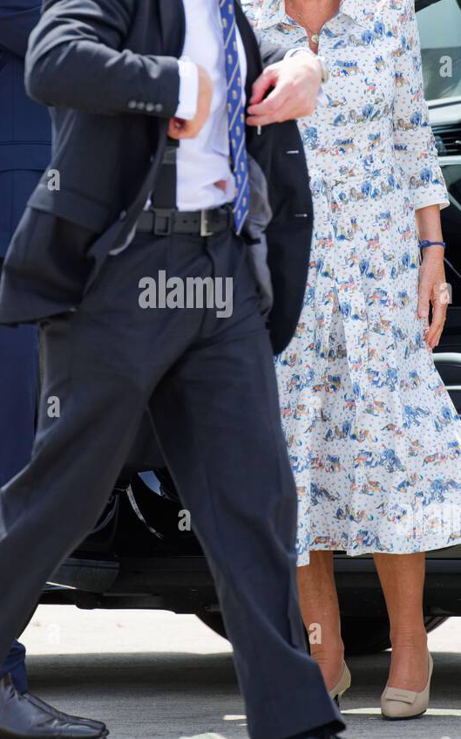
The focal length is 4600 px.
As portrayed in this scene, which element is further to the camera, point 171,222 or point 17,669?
point 17,669

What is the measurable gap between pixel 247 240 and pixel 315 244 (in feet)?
6.59

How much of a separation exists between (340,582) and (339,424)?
54cm

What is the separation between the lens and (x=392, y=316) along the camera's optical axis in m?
10.4

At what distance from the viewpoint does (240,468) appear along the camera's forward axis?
8143mm

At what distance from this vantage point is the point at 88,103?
7803 millimetres

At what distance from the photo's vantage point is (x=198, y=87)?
26.0ft

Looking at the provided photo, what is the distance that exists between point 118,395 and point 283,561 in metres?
0.42

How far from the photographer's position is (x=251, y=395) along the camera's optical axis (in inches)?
324

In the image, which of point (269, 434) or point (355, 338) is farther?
point (355, 338)

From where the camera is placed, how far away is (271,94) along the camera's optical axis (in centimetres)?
819

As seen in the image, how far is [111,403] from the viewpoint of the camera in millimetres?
8069

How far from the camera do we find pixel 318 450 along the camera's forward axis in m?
10.6

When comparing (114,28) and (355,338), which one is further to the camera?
(355,338)

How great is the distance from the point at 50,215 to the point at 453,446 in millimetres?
2621

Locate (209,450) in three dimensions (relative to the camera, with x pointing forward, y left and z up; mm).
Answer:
(8189, 37, -144)

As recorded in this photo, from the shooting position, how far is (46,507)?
8.04 m

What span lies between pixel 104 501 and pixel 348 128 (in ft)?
7.50

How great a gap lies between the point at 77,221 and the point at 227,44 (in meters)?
0.54

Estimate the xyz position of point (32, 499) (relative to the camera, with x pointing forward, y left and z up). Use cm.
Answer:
(808, 35, -23)

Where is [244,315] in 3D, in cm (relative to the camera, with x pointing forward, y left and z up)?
(829, -3, 10)
